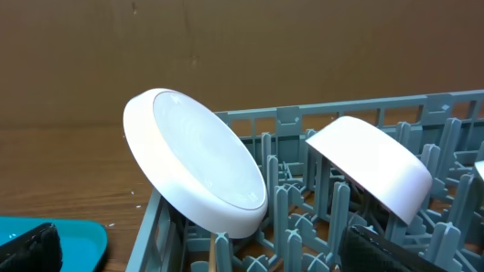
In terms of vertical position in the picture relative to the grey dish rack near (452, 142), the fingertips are further down.
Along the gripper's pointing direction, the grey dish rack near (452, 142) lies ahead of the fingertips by 9 inches.
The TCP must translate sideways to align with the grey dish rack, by 11 inches right.
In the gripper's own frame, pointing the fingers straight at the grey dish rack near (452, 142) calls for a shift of 11 inches right and 3 inches down.
